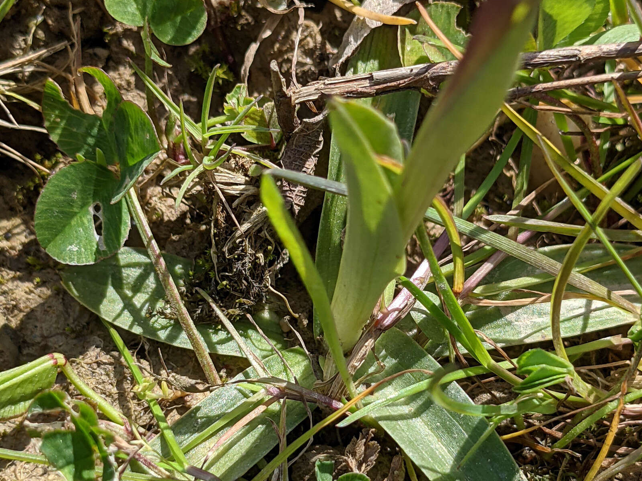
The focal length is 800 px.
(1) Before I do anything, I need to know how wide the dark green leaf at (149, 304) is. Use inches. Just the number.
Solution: 0.7
